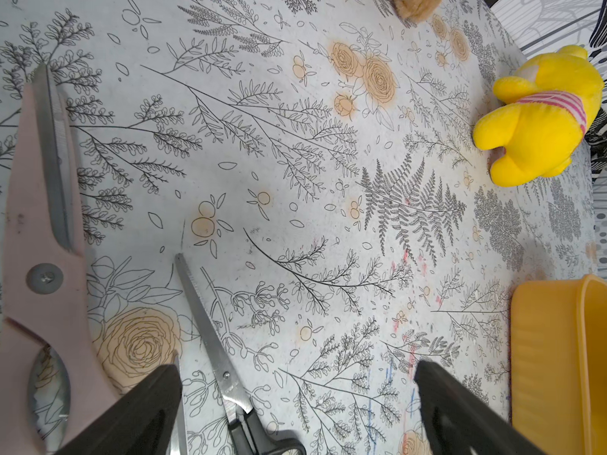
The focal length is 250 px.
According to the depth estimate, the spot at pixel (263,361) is 16 centimetres from the camera.
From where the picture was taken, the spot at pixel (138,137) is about 13 centimetres away.
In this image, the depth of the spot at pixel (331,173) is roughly 20 centimetres.
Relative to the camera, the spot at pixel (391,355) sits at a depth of 21 centimetres.
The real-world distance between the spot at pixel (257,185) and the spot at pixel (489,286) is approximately 30 centimetres.
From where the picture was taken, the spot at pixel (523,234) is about 37 centimetres away.
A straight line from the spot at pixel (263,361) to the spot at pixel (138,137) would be 14 centimetres long.
